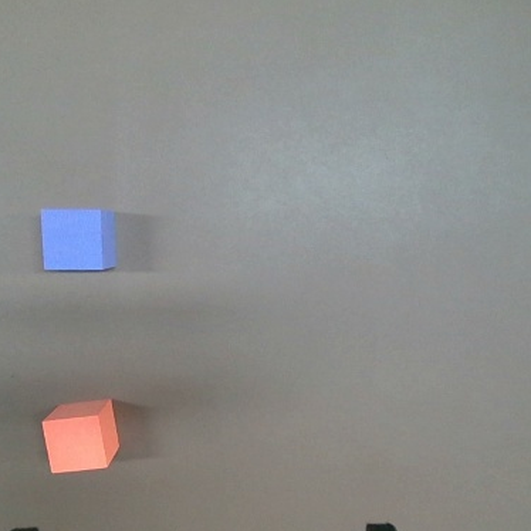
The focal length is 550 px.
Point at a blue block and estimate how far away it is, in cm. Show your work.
Location: (77, 236)
Edges: (43, 239), (114, 239)
Span in the image = 114 − 43 = 71 px
Real span ≈ 7.0 cm
Depth = focal length × real span / span in the image = 550 × 7.0 / 71 = 54.2 cm
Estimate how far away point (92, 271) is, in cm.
61.3
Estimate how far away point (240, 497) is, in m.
0.67
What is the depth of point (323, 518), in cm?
67.0
